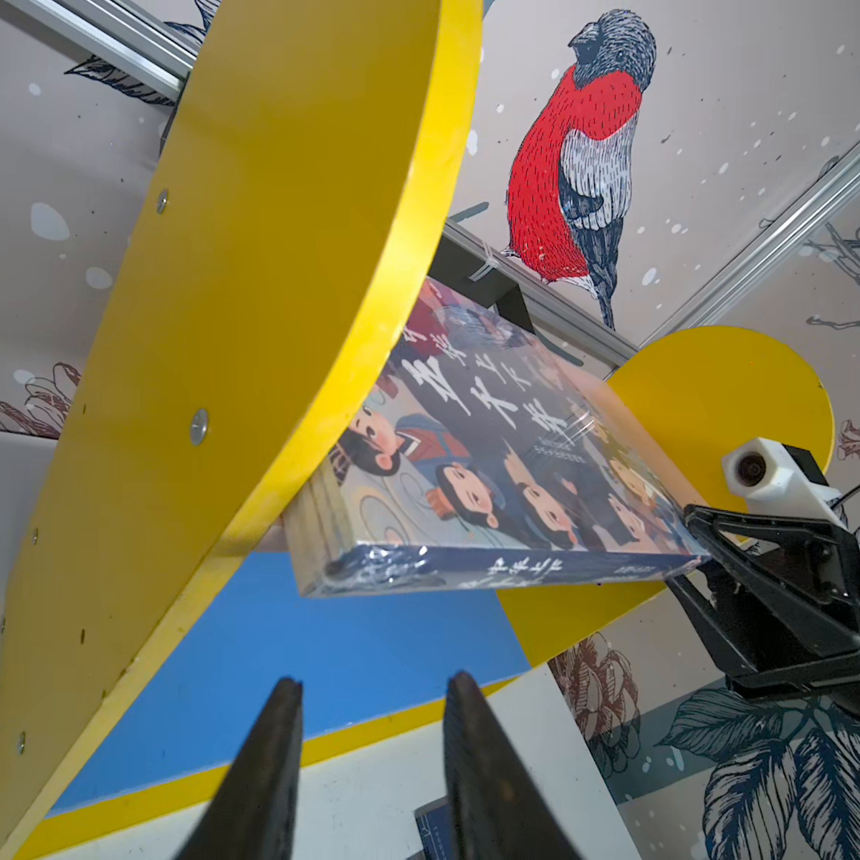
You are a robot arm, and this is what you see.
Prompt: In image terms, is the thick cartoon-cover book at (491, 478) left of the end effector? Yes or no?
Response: No.

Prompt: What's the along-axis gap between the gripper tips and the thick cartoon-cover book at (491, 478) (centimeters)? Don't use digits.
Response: Seven centimetres.

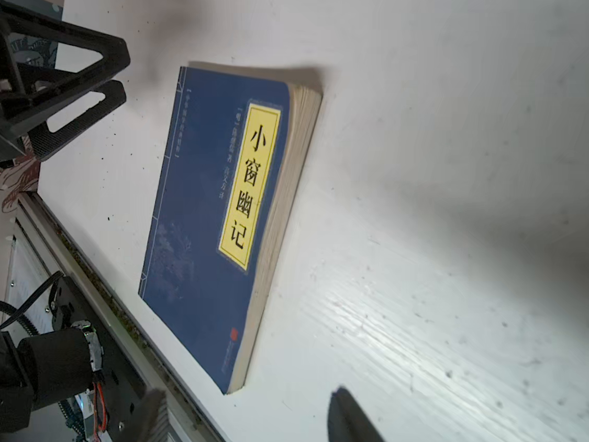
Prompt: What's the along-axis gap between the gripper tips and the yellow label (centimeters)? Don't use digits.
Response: Fourteen centimetres.

